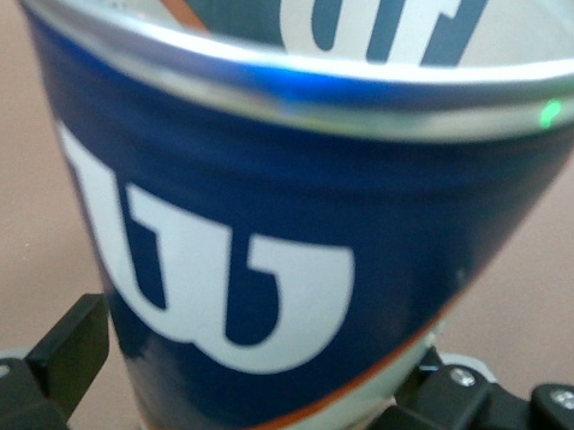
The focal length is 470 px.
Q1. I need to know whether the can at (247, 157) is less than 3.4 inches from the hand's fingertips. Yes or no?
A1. No.

